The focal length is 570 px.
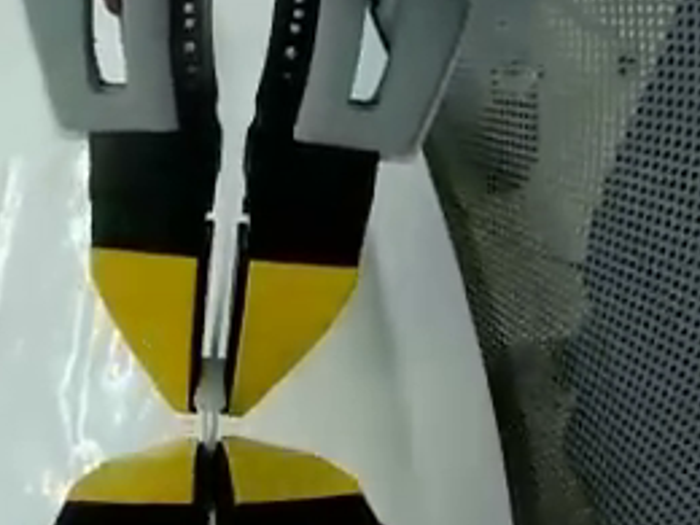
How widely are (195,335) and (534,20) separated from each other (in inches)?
6.50

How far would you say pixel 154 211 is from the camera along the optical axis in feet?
0.35

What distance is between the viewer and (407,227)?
0.778ft

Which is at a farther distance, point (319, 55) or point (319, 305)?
point (319, 305)

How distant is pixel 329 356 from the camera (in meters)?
0.22

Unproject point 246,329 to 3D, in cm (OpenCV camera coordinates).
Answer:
(-2.2, 1.5, 12.3)

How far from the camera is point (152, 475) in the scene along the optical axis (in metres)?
0.09

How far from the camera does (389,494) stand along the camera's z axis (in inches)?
7.60

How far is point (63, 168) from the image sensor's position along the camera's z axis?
27.1cm

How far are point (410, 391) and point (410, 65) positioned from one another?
0.14 metres

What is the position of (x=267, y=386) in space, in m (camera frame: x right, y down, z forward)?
(-0.018, 0.029, 0.132)

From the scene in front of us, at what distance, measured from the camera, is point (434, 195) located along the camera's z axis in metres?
0.24

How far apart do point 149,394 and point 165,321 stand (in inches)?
4.40

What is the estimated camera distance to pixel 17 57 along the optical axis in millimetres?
322

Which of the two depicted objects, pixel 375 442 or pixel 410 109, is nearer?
pixel 410 109

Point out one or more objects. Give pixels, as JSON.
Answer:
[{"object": "clear plastic zip bag", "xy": [30, 335]}]

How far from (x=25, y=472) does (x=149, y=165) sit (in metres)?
0.18

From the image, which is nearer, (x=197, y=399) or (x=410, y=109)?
(x=410, y=109)
